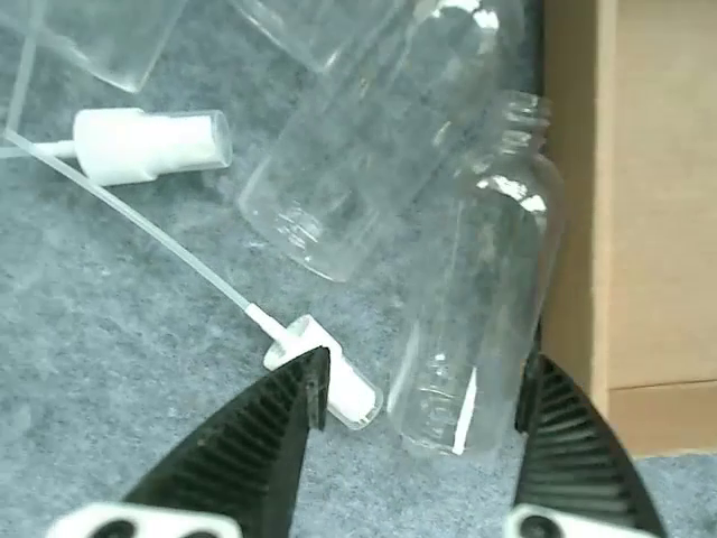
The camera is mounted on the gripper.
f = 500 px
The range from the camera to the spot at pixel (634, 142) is 176mm.
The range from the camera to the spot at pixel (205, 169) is 169mm.
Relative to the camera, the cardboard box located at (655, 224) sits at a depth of 184mm.
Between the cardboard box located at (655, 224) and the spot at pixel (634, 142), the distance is 31mm.
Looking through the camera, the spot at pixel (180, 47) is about 160mm away.
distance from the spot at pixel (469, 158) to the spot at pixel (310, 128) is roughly 55mm
